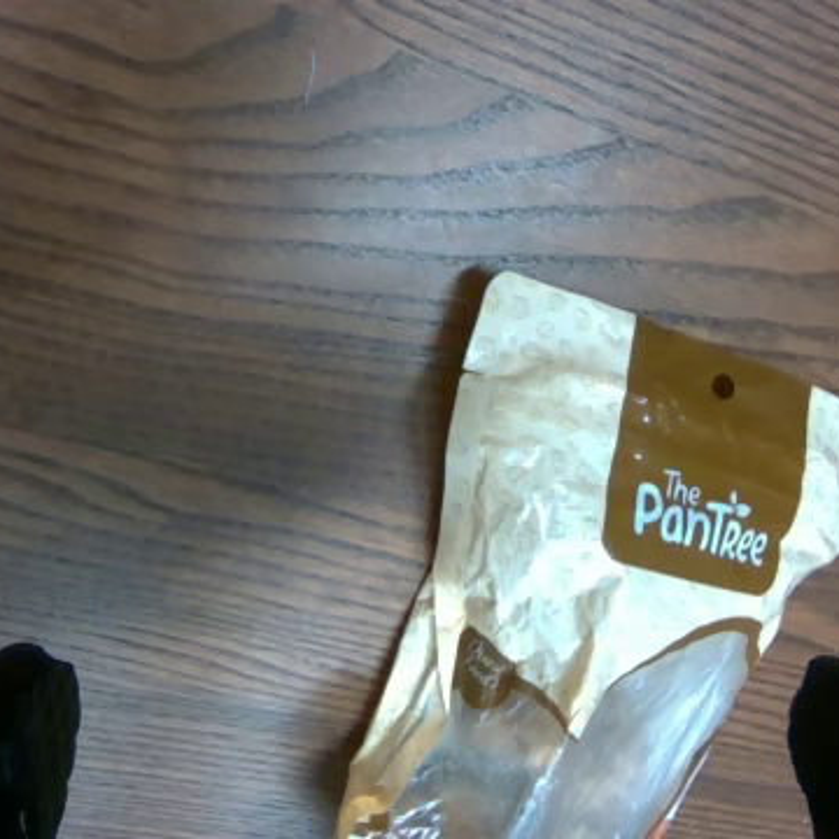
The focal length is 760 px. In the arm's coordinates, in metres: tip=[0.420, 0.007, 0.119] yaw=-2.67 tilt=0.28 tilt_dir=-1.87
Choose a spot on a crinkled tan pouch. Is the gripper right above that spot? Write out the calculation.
Crinkled tan pouch: at (660, 469)
Spot straight below the gripper: (335, 429)
Error right in the image ≈ 0.084 m
Error up in the image ≈ -0.006 m
Image right, in the arm's axes = (cos(yaw), sin(yaw)) = (cos(-2.67), sin(-2.67)) = (-0.891, -0.454)
Image up, in the arm's axes = (-sin(yaw), cos(yaw)) = (0.454, -0.891)
Move = error right × image right + error up × image up = 0.084 × (-0.891, -0.454) + (-0.006) × (0.454, -0.891) = (-0.078, -0.033) m
Target = tip + move = (0.420, 0.007) + (-0.078, -0.033) = (0.342, -0.026) m
Length of the move = √((-0.078)² + (-0.033)²) = 0.085 m
Lined up (within 0.02 m)? 0.085 ≥ 0.02, so no
